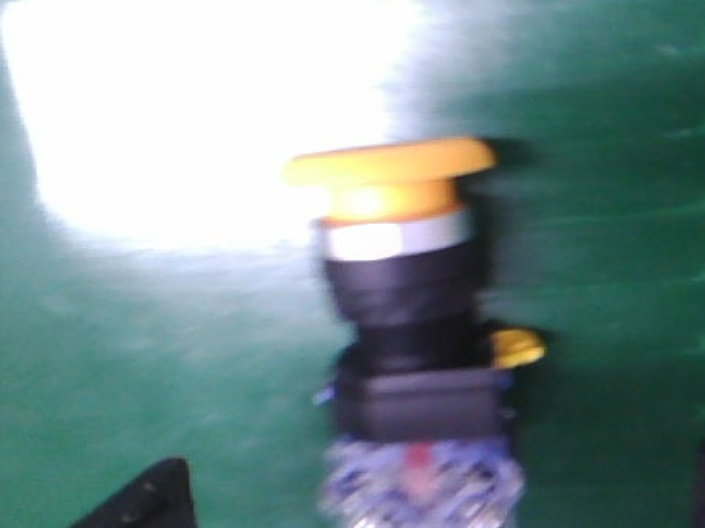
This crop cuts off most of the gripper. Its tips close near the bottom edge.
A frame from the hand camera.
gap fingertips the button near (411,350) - 0.053m
